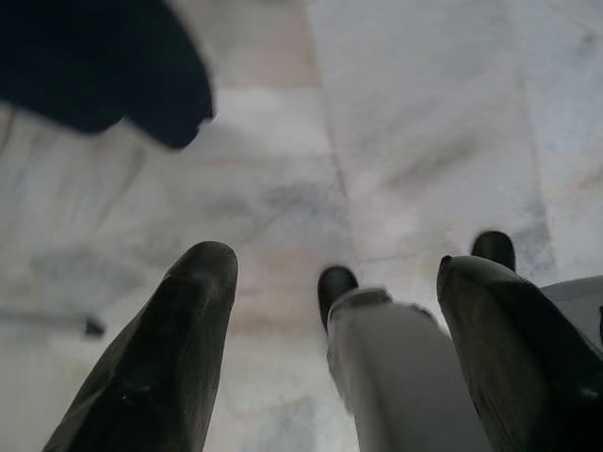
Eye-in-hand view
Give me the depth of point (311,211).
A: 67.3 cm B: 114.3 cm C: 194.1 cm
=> A
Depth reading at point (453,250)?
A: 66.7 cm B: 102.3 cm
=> A
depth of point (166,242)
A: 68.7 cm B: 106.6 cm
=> A
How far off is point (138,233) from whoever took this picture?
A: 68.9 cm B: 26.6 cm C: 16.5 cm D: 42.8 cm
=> A
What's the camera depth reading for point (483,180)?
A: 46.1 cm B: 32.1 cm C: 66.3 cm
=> C
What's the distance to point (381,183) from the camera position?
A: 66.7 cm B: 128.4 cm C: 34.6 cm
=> A
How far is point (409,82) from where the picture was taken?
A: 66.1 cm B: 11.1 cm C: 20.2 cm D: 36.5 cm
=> A
